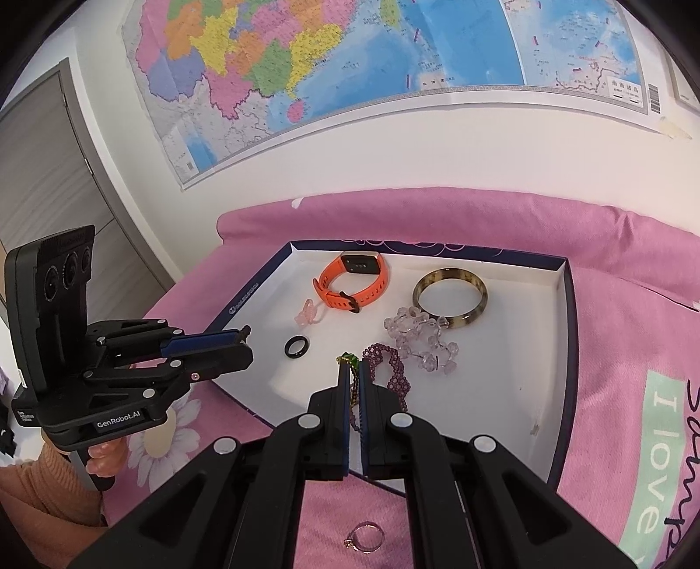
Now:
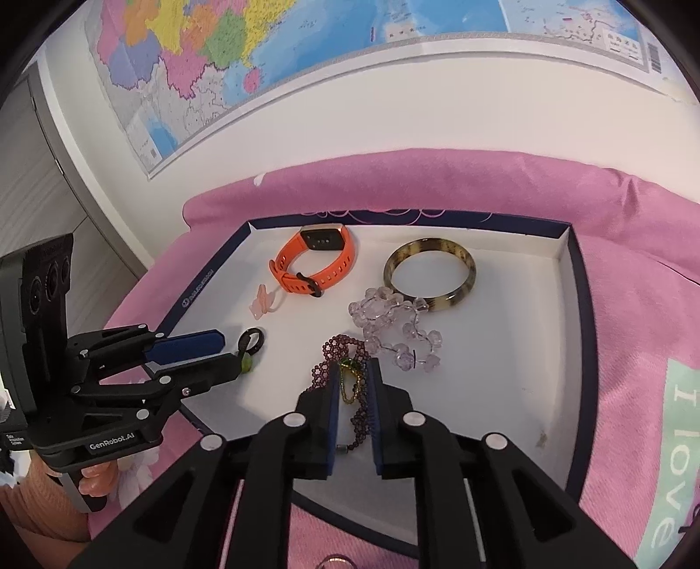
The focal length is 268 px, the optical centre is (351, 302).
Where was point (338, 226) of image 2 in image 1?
[375, 254]
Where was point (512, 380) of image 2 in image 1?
[512, 382]
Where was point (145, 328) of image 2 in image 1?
moved
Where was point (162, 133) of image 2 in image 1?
[201, 148]
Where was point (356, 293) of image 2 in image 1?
[390, 311]
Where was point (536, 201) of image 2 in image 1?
[542, 236]
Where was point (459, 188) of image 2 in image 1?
[477, 224]
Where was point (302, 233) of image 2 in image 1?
[342, 257]
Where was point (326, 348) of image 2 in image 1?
[365, 354]
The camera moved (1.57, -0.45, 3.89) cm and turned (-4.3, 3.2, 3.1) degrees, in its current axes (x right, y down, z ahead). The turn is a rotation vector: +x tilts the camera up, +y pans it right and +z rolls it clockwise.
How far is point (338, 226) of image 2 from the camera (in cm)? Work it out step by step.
In image 1: (375, 254)
Lens distortion: small
Without the rotation = (375, 254) rotated by (4.3, -3.2, -3.1) degrees = (357, 232)
Shift in x = 357 - 338 = 19 px
Pixels from centre = 357 - 351 = 6 px
Depth = (focal length × move right - pixels from centre × move ahead) / shift = (268 × 1.57 - 6 × 3.89) / 19 = (420.76 - 23.34) / 19 = 397.42 / 19 = 20.9 cm
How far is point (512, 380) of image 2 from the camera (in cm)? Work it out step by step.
In image 1: (512, 382)
Lens distortion: too large to triangulate
Depth by eye ≈ 11.4 cm
